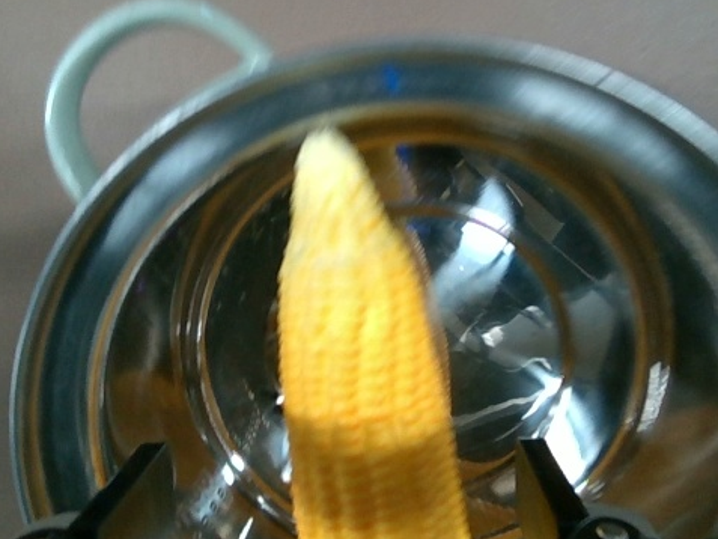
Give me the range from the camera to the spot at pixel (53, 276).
Roughly 7.4 inches

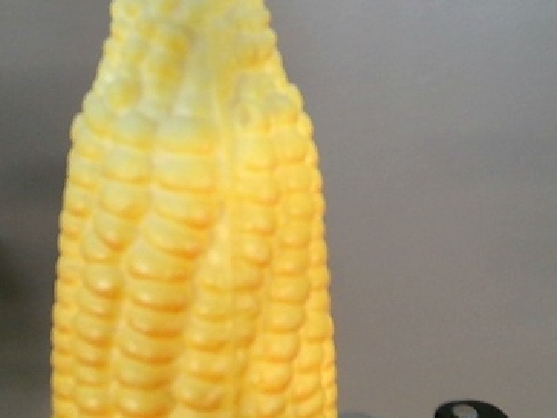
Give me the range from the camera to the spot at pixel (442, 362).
Roughly 17.9 inches

